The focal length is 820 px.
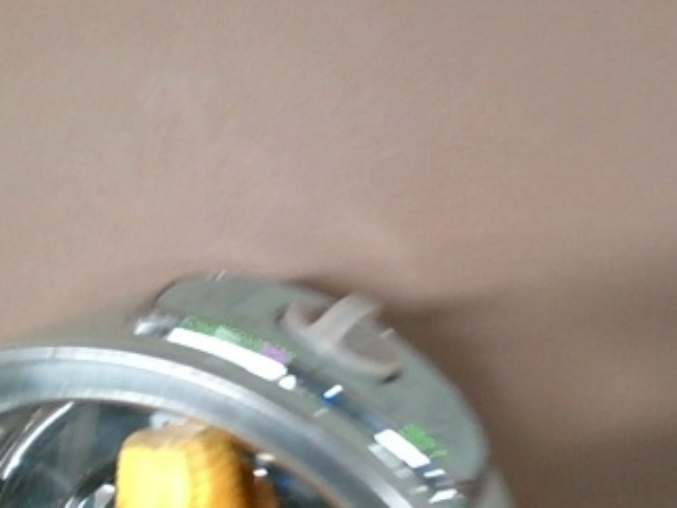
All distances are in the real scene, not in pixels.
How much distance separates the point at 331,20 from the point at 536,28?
7.9 cm

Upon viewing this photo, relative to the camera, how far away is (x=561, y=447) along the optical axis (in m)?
0.323

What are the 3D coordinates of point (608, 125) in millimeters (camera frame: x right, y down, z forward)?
(101, -47, 315)

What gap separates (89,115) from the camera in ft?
1.157

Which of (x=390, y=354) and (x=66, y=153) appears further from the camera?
(x=66, y=153)

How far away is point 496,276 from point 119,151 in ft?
0.543

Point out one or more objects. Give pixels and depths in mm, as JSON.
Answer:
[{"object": "pot", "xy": [337, 407], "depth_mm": 224}]

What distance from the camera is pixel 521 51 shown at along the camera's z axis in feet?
1.049

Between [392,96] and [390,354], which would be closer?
[390,354]

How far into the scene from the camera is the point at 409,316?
0.332m

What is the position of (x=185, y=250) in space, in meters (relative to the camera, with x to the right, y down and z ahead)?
(-0.065, -0.001, 0.348)

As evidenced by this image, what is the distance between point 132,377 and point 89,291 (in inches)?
5.67

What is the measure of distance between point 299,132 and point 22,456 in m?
0.165

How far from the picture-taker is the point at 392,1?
327 mm

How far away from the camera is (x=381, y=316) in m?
0.334

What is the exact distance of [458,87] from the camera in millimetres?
324

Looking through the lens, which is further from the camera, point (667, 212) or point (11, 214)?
point (11, 214)

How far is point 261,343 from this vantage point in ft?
0.764
